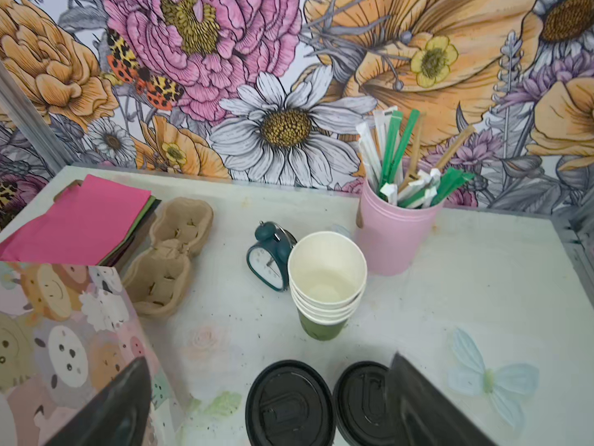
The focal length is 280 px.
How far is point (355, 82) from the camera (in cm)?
44.9
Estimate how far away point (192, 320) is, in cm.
45.0
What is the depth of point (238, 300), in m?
0.463
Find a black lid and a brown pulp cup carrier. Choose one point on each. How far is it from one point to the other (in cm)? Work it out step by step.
Black lid: pixel (288, 402), depth ≈ 26.5 cm
Brown pulp cup carrier: pixel (156, 282), depth ≈ 47.8 cm
Difference across the image ≈ 21.9 cm
Depth difference = 47.8 - 26.5 = 21.3 cm
Distance = √(difference across the image² + depth difference²) = √(21.9² + 21.3²) = 30.5 cm
